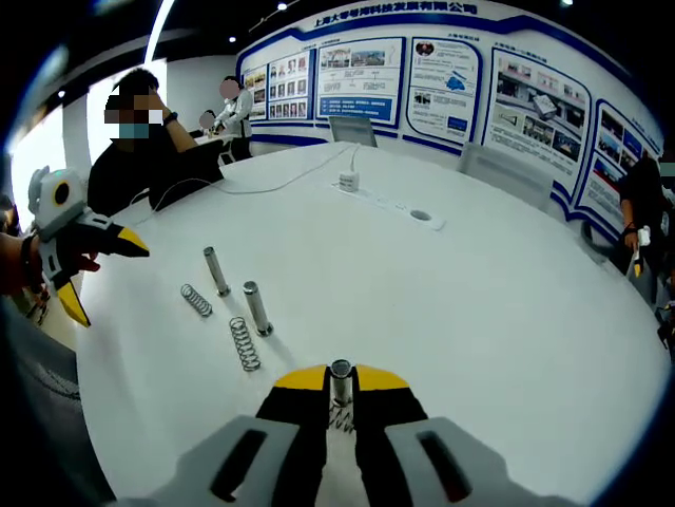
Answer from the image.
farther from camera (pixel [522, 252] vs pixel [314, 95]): pixel [314, 95]
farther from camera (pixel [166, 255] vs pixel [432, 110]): pixel [432, 110]
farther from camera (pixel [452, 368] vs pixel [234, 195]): pixel [234, 195]
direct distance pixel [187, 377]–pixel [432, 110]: 2269 mm
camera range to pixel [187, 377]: 139 mm
